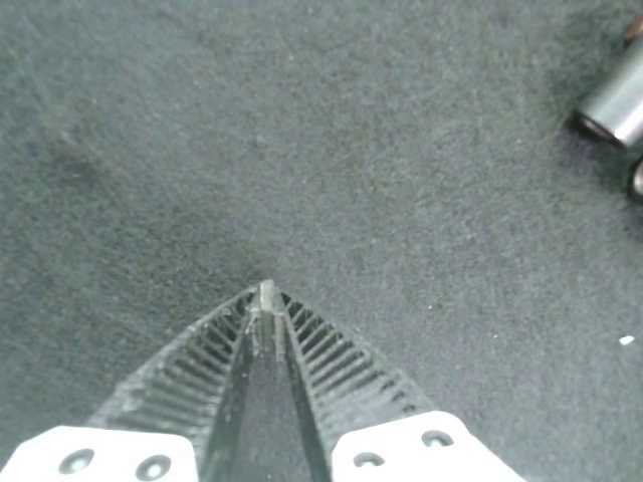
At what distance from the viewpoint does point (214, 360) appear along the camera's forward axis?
0.319 feet

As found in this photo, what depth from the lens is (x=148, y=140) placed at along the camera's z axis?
0.126 m

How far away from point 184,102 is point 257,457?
101mm

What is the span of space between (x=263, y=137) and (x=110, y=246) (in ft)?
0.172

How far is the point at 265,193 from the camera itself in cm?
12.8

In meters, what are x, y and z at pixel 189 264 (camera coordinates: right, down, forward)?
(-0.034, 0.008, 0.127)

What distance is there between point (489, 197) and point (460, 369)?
1.96 inches

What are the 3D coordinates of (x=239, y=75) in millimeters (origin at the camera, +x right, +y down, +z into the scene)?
(-20, -43, 125)

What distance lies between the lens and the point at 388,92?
0.422 ft

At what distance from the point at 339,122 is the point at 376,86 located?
0.014 meters

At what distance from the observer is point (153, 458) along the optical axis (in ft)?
0.234

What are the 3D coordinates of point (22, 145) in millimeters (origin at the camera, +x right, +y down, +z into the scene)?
(-79, -25, 126)

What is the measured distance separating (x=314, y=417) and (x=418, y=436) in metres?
0.019

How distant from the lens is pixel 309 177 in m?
0.129

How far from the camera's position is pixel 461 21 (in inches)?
4.96

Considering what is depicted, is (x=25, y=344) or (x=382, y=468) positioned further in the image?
(x=25, y=344)

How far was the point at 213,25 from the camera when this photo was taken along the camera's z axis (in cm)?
12.1

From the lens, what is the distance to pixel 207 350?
0.327 ft

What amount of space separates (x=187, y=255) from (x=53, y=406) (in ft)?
0.181

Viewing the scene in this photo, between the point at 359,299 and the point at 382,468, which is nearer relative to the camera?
the point at 382,468

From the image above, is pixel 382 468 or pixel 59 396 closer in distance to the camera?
pixel 382 468
